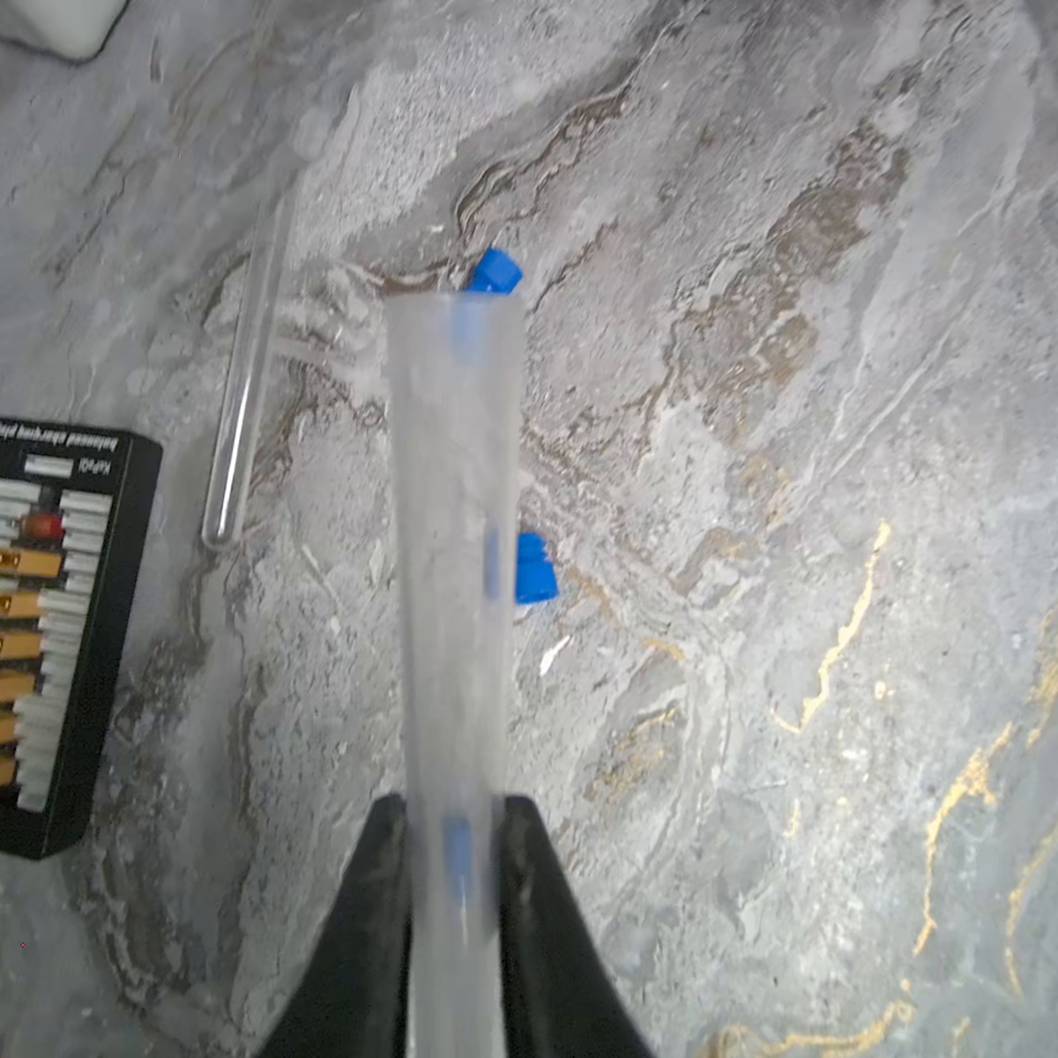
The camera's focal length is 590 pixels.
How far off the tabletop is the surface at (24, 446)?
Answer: 0.019 metres
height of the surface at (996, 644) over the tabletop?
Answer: 0.000 metres
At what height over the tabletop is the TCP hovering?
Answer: 0.105 metres
